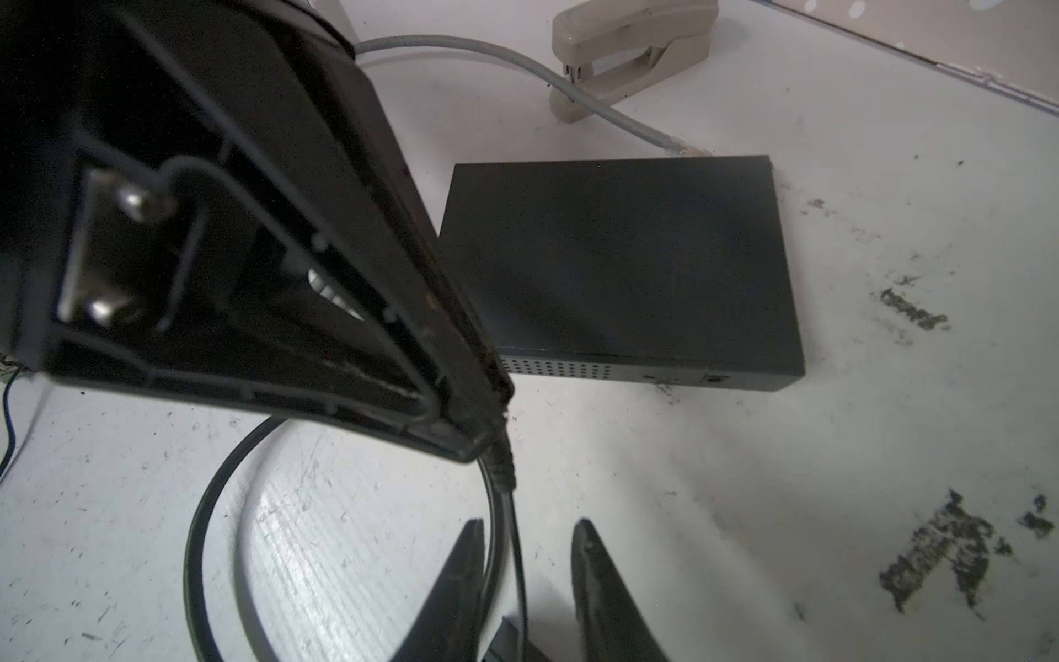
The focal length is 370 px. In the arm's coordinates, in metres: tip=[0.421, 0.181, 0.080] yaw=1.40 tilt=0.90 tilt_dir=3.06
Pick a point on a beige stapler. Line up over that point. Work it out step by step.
Beige stapler: at (630, 40)
Spot straight below the gripper: (542, 524)
Offset right in the picture ≈ 0.058 m
Offset up in the picture ≈ 0.230 m
Picture right, in the arm's axes = (cos(yaw), sin(yaw)) = (cos(1.40), sin(1.40)) = (0.170, 0.985)
Picture up, in the arm's axes = (-sin(yaw), cos(yaw)) = (-0.985, 0.170)
Move = offset right · picture right + offset up · picture up = 0.058 · (0.170, 0.985) + 0.230 · (-0.985, 0.170) = (-0.217, 0.096) m
Target = tip + move = (0.421, 0.181) + (-0.217, 0.096) = (0.204, 0.277) m
Distance to move = √((-0.217)² + 0.096²) = 0.237 m
Lined up before moving (within 0.02 m)? 0.237 ≥ 0.02, so no
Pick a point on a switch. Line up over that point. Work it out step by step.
Switch: at (619, 258)
Spot straight below the gripper: (542, 524)
Offset right in the picture ≈ 0.039 m
Offset up in the picture ≈ 0.102 m
Picture right, in the arm's axes = (cos(yaw), sin(yaw)) = (cos(1.40), sin(1.40)) = (0.170, 0.985)
Picture up, in the arm's axes = (-sin(yaw), cos(yaw)) = (-0.985, 0.170)
Move = offset right · picture right + offset up · picture up = 0.039 · (0.170, 0.985) + 0.102 · (-0.985, 0.170) = (-0.094, 0.056) m
Target = tip + move = (0.421, 0.181) + (-0.094, 0.056) = (0.327, 0.237) m
Distance to move = √((-0.094)² + 0.056²) = 0.109 m
Lined up before moving (within 0.02 m)? 0.109 ≥ 0.02, so no
